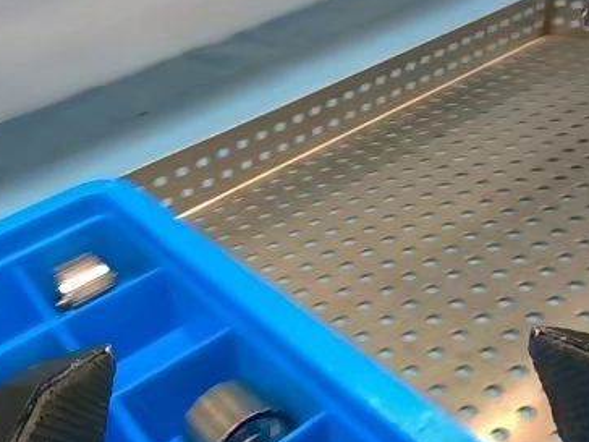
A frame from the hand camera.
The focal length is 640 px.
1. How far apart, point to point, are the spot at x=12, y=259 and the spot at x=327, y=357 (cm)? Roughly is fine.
17cm
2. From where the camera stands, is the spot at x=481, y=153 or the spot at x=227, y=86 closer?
the spot at x=481, y=153
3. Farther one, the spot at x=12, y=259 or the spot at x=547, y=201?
the spot at x=547, y=201
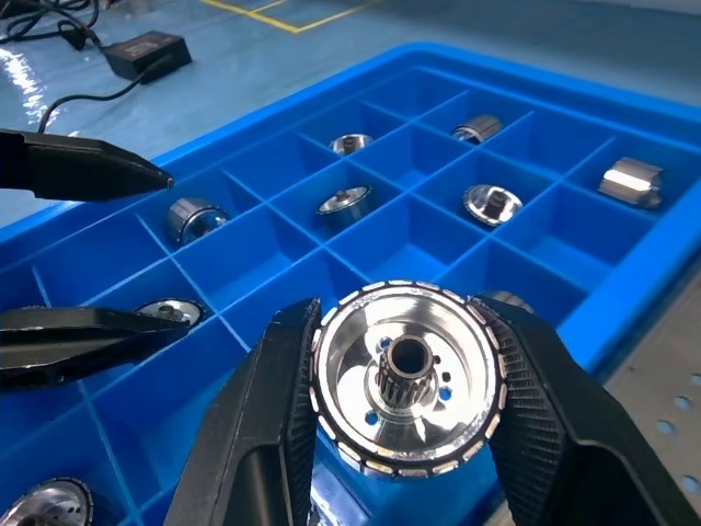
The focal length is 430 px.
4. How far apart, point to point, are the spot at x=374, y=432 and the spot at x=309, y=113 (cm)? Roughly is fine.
24cm
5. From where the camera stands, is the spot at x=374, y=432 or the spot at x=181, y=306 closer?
the spot at x=374, y=432
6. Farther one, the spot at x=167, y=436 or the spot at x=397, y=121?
the spot at x=397, y=121
